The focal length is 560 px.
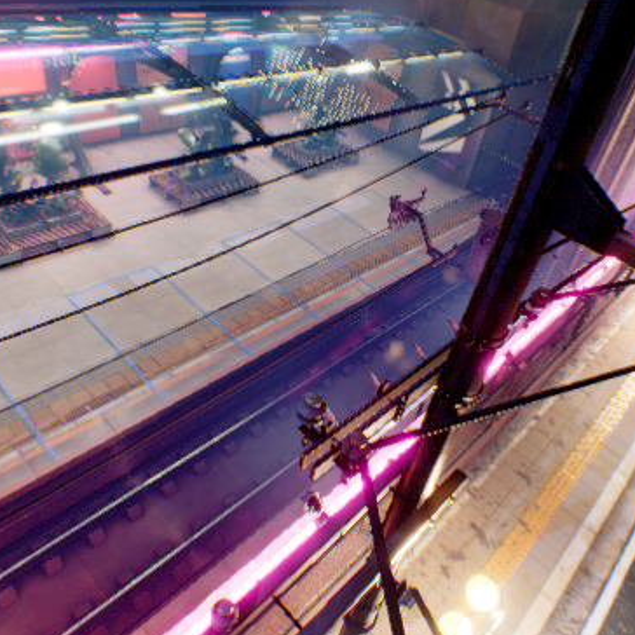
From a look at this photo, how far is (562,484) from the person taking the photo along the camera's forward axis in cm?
858

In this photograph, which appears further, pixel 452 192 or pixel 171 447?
pixel 452 192

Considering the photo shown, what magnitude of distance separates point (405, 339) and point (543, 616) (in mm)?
14887

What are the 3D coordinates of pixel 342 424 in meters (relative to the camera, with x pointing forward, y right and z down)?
(2.49, 0.12, 0.46)

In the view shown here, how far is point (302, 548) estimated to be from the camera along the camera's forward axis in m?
3.02

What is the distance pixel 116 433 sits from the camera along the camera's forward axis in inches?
612

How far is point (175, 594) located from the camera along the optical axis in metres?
13.7

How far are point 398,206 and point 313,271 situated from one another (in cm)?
829

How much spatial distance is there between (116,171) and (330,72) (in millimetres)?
10282

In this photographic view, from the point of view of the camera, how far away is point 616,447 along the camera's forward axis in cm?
929

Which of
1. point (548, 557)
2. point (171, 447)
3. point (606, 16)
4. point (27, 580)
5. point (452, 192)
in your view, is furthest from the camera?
point (452, 192)

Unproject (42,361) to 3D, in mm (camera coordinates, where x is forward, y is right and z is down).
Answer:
(16979, -7740, 1184)

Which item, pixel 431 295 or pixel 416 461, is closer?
pixel 416 461

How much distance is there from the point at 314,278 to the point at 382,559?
65.7 ft

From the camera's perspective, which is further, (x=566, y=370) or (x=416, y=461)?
(x=566, y=370)

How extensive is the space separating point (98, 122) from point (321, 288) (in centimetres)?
1375

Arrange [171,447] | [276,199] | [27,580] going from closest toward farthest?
[27,580] < [171,447] < [276,199]

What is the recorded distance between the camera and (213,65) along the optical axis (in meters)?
27.0

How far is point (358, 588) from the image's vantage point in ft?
9.50

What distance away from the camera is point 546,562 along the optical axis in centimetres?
762

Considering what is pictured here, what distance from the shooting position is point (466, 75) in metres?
26.8

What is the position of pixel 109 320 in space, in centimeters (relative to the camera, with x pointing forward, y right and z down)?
(1857, -651, -1)

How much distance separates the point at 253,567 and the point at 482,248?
8731 millimetres
